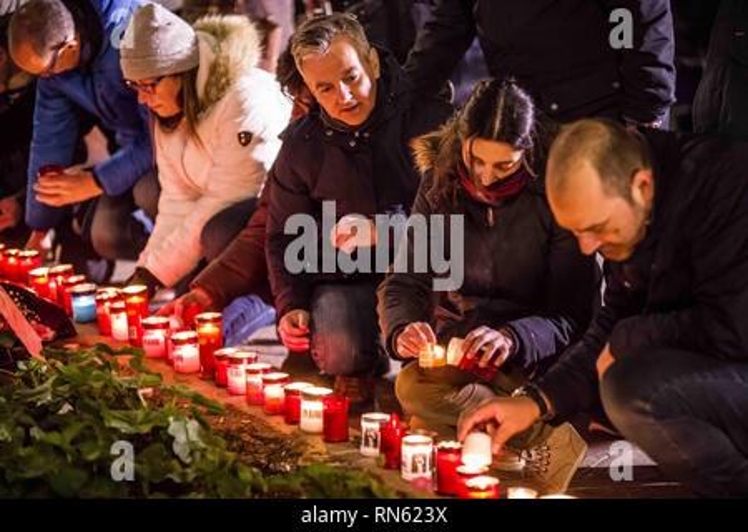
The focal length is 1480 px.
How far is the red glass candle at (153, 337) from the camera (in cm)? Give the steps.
Edges: (155, 315), (155, 358)
Real span ≈ 15.3 cm
Span in pixels = 358 - 315 = 43 px
Depth = focal length * real span / span in pixels = 1480 * 15.3 / 43 = 526.6 cm
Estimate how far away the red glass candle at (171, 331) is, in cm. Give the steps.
Edges: (177, 318), (171, 364)
Real span ≈ 16.6 cm
Span in pixels = sqrt((177 - 171)^2 + (364 - 318)^2) = 46 px
Depth = focal length * real span / span in pixels = 1480 * 16.6 / 46 = 534.1 cm
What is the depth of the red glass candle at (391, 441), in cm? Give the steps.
Edges: (395, 413), (386, 469)
Real span ≈ 15.7 cm
Span in pixels = sqrt((395 - 386)^2 + (469 - 413)^2) = 57 px
Depth = focal length * real span / span in pixels = 1480 * 15.7 / 57 = 407.6 cm
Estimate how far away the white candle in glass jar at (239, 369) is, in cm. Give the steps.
Edges: (245, 350), (231, 394)
Real span ≈ 15.1 cm
Span in pixels = sqrt((245 - 231)^2 + (394 - 350)^2) = 46 px
Depth = focal length * real span / span in pixels = 1480 * 15.1 / 46 = 485.8 cm
